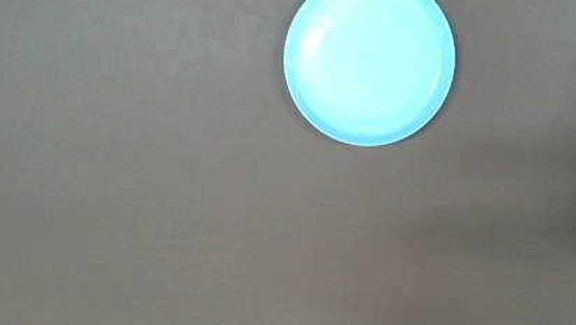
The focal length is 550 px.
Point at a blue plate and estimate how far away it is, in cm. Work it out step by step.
Position in the image: (368, 59)
Edge pixels: (284, 59), (454, 59)
Size in the image = 454 - 284 = 170 px
Actual size ≈ 18.6 cm
Depth = focal length × actual size / size in the image = 550 × 18.6 / 170 = 60.2 cm
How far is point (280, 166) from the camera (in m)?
0.63
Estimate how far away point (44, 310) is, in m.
0.68
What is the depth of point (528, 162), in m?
0.62
